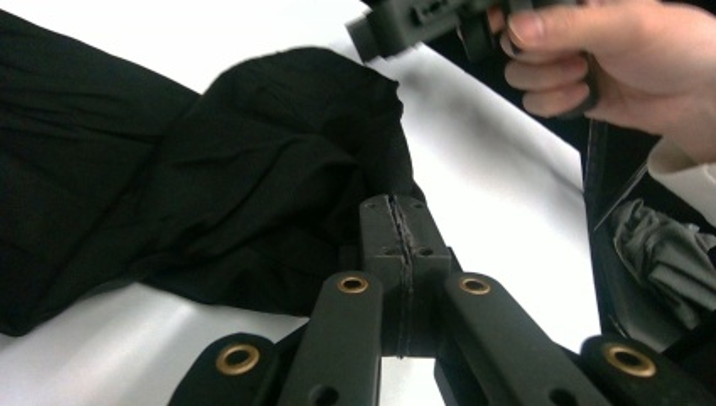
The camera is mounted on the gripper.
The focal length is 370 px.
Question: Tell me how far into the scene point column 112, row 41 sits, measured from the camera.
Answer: 160 mm

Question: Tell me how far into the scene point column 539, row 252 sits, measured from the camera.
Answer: 214 mm

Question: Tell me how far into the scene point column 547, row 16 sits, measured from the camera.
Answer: 169 mm

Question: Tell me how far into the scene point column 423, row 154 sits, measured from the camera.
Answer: 216 mm

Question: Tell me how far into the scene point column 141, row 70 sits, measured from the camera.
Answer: 155 mm

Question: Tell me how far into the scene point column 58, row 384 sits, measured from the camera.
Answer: 90 mm

